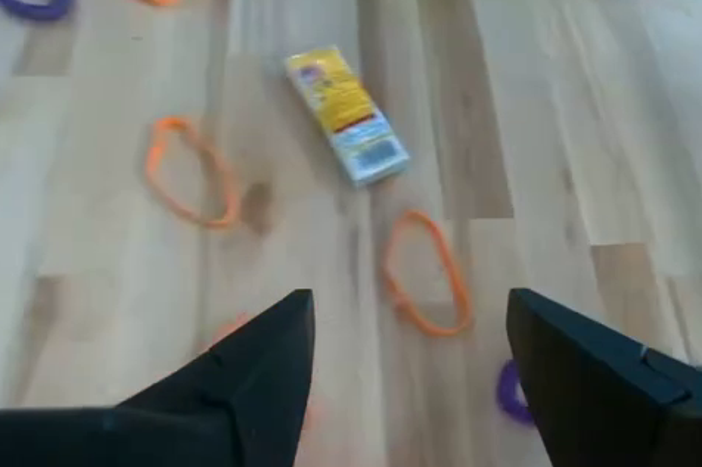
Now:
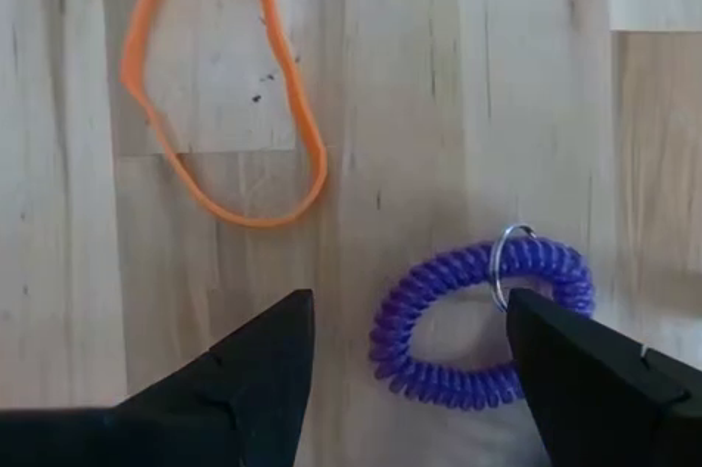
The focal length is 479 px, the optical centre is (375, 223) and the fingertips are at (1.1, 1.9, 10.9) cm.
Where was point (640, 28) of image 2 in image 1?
[603, 243]
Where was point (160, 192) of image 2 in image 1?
[397, 320]
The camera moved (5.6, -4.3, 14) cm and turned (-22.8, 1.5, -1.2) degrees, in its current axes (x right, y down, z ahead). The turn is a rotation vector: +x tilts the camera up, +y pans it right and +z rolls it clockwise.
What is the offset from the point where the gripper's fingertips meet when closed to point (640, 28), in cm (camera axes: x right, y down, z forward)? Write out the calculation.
Match in image 1: (603, 243)
Lens distortion: small
Corrected for the turn = (603, 243) rotated by (22.8, -1.5, 1.2) degrees = (603, 51)
Shift in x = 603 - 640 = -37 px
Pixels from centre = 603 - 375 = 228 px
Depth = (focal length · move right - pixels from centre · move ahead) / shift = (479 · 5.6 - 228 · 14) / (-37) = (2682.4 - 3192) / (-37) = -509.6 / (-37) = 13.8 cm
Right of the camera = (x - centre x) · depth / focal length = (640 - 375) · 13.8 / 479 = 7.6 cm
Down from the camera = (y - centre y) · depth / focal length = (28 - 223) · 13.8 / 479 = -5.6 cm
From the fingertips = (right, down, depth) - fingertips = (7.6, -5.6, 13.8) - (1.1, 1.9, 10.9) = (6.5, -7.5, 2.9) cm
Between the fingers? no
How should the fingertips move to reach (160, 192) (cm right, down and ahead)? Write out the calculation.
Match in image 1: (397, 320)
Lens distortion: small
Corrected for the turn = (397, 320) rotated by (22.8, -1.5, 1.2) degrees = (384, 127)
Shift in x = 384 - 160 = 224 px
Pixels from centre = 384 - 375 = 9 px
Depth = (focal length · move right - pixels from centre · move ahead) / shift = (479 · 5.6 - 9 · 14) / 224 = (2682.4 - 126) / 224 = 2556.4 / 224 = 11.4 cm
Right of the camera = (x - centre x) · depth / focal length = (160 - 375) · 11.4 / 479 = -5.1 cm
Down from the camera = (y - centre y) · depth / focal length = (192 - 223) · 11.4 / 479 = -0.7 cm
From the fingertips = (right, down, depth) - fingertips = (-5.1, -0.7, 11.4) - (1.1, 1.9, 10.9) = (-6.2, -2.6, 0.5) cm
Between the fingers? no
